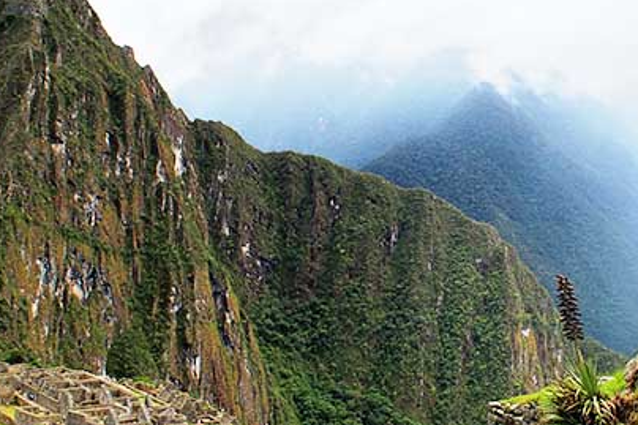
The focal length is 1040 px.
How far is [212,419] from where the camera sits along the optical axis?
68.3 meters

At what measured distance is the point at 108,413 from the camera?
57.1 m

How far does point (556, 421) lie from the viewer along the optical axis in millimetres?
12155

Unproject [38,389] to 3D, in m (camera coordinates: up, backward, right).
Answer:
(-10.69, -63.75, -16.85)

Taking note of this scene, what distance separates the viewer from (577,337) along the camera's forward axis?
16.7 metres

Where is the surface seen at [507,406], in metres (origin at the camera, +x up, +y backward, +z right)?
(-3.20, -16.92, 3.11)

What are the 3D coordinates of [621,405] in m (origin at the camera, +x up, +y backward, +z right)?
(-2.27, -11.99, 3.55)

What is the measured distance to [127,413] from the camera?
57.3m

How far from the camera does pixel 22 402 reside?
6157 centimetres

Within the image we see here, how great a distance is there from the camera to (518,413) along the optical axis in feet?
54.0

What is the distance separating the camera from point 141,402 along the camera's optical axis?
2539 inches

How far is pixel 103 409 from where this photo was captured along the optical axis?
189 feet
